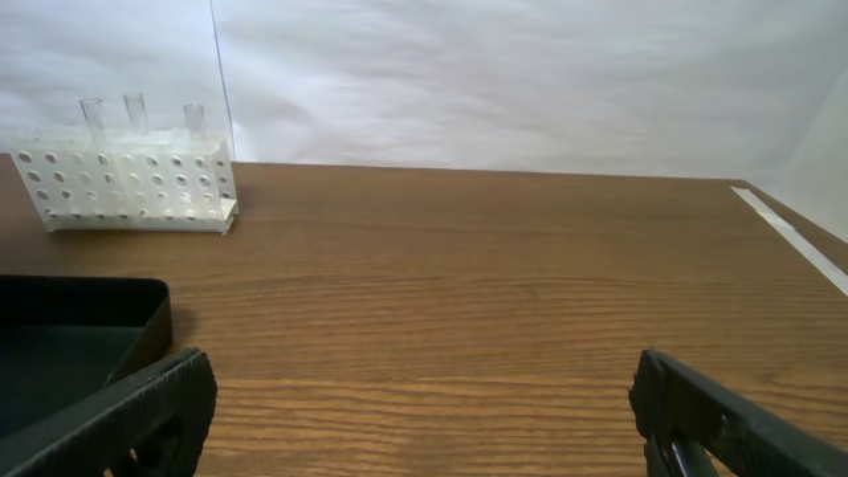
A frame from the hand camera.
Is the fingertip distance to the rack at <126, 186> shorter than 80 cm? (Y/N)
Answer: Y
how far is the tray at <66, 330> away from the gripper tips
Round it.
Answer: 35 cm
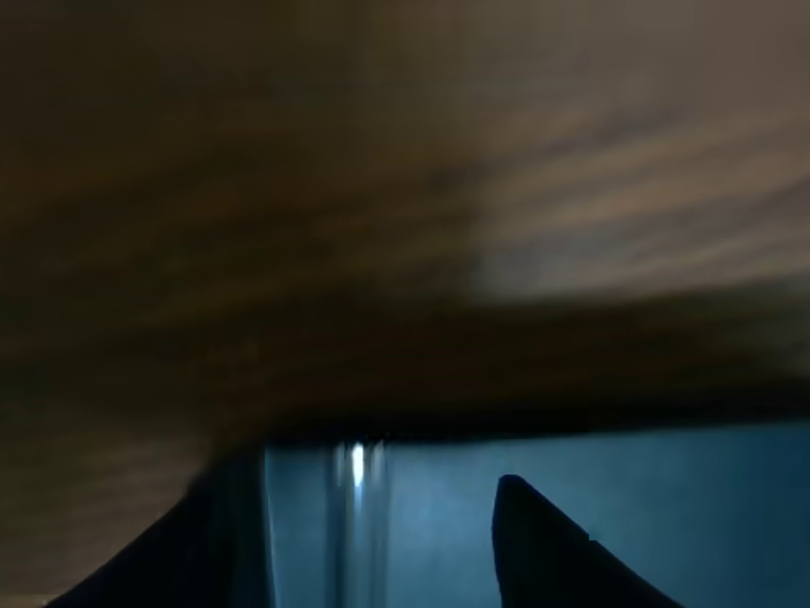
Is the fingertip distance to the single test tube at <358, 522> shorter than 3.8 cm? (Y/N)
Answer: N
